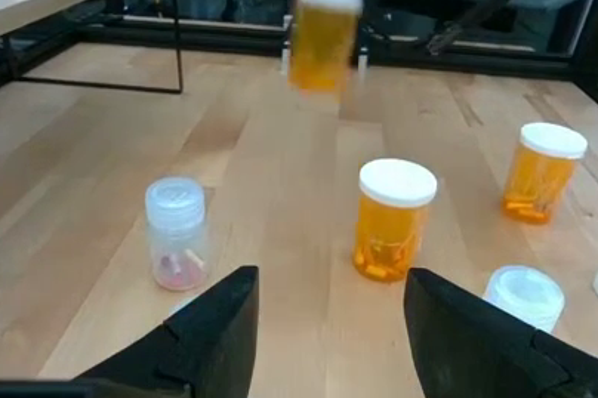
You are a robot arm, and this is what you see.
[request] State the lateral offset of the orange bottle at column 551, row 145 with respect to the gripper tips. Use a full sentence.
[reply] The left-right offset of the orange bottle at column 551, row 145 with respect to the end effector is 173 millimeters to the right.
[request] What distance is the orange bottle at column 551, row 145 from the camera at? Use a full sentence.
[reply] The orange bottle at column 551, row 145 lies at roughly 337 millimeters from the camera.
